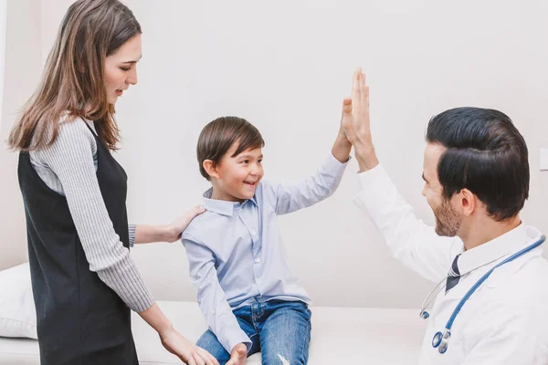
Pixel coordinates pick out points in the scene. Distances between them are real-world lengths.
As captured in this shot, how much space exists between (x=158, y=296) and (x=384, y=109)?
4.47 feet

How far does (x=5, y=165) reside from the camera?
2410 millimetres

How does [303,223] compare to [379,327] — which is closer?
[379,327]

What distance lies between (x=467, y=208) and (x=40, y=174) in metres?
0.96

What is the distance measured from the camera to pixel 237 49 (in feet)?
7.95

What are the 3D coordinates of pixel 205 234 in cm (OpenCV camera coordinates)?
(-22, 17, 181)

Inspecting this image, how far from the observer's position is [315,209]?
2.42 meters

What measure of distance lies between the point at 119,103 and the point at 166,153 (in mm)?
321

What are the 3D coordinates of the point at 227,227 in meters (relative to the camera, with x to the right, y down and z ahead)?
(-0.15, 0.15, 1.84)

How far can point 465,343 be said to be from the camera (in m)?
1.13

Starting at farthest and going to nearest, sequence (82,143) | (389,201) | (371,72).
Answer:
(371,72) > (389,201) > (82,143)

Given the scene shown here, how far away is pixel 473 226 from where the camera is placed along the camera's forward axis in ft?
4.01

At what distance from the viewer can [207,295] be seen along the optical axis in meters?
1.71

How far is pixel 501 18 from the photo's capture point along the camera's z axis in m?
2.19

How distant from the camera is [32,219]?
4.26 ft

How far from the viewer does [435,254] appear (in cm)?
164

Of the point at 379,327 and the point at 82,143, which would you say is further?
the point at 379,327

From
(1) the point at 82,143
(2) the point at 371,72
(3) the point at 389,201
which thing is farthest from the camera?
(2) the point at 371,72

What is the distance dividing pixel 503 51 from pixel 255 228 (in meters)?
1.24

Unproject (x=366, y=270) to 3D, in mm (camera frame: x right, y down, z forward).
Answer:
(403, 384, 2414)

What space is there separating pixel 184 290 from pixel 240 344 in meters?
1.06

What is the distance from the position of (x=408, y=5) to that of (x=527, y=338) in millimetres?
1597

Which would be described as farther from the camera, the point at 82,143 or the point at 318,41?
the point at 318,41
